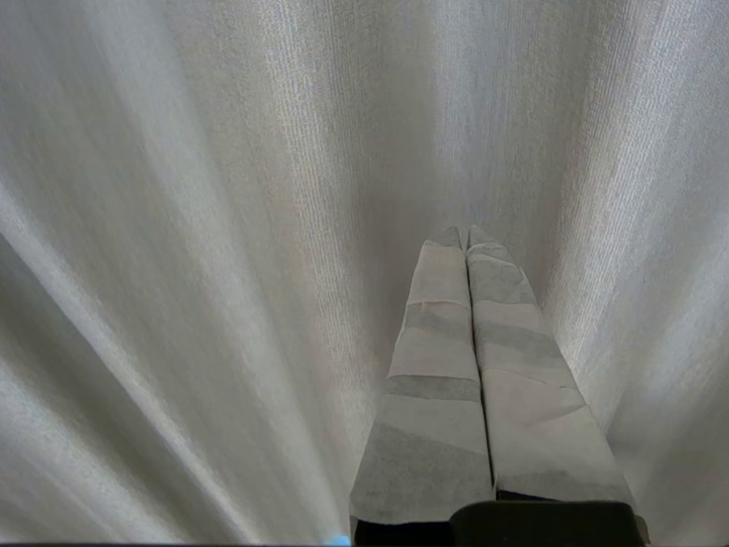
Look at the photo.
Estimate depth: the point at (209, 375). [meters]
0.558
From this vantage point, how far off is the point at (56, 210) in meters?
0.443
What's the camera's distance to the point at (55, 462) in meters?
0.652
